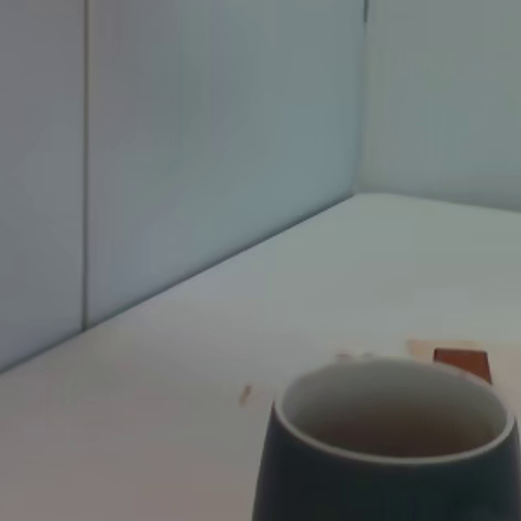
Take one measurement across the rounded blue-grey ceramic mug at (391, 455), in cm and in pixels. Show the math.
Actual span ≈ 8.1 cm
Endpoints: (263, 455), (520, 455)
Span in the image = 520 - 263 = 257 px
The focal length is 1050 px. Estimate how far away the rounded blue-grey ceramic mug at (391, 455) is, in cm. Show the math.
Distance from the camera = focal length · actual span / span in the image = 1050 · 8.1 / 257 = 33.1 cm
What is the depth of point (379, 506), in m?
0.308
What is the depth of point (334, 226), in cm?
89.5
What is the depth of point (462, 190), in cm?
99.5
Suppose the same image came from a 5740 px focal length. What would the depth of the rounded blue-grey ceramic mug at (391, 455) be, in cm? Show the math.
Distance from the camera = focal length · actual span / span in the image = 5740 · 8.1 / 257 = 180.9 cm
